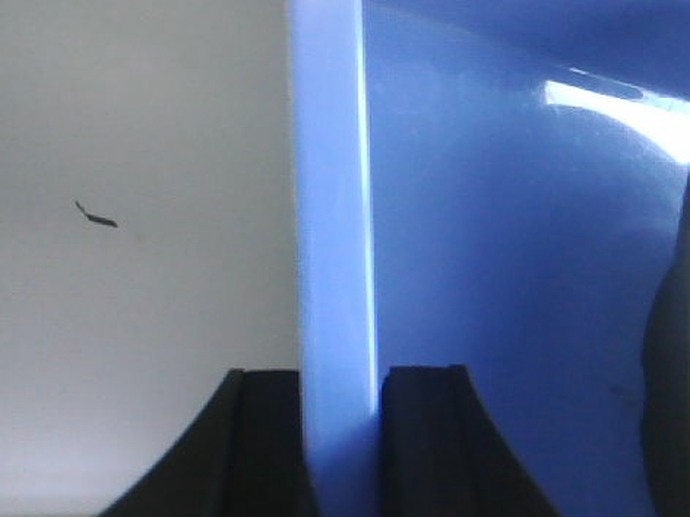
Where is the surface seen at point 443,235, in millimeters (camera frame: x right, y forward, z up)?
(24, 178, 6)

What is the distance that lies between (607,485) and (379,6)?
0.444ft

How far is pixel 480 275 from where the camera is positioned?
0.18m

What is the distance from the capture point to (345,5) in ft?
0.40

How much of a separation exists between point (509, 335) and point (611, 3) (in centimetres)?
8.6

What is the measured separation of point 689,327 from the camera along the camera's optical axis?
0.423 ft

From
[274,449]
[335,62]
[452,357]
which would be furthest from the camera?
[452,357]

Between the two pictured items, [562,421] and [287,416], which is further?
[562,421]

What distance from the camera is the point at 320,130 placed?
0.11 metres

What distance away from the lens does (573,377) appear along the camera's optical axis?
184 millimetres

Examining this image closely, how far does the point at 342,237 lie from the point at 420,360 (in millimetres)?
69

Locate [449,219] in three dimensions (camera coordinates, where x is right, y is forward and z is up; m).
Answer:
(0.026, 0.178, 0.010)

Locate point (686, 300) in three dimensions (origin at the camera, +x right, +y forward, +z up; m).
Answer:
(0.061, 0.130, -0.007)

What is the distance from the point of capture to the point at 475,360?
0.582ft

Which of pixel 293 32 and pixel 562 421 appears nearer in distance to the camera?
pixel 293 32

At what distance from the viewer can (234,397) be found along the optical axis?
0.319 feet

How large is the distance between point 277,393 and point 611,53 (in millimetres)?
146

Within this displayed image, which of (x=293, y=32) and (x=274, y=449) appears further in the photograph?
(x=293, y=32)

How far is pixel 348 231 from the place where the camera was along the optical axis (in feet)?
0.38

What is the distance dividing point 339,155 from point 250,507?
0.186 feet

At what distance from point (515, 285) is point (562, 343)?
20mm

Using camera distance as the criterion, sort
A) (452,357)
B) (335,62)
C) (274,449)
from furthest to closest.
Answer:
(452,357) > (335,62) > (274,449)

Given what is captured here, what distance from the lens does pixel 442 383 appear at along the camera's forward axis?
102 millimetres
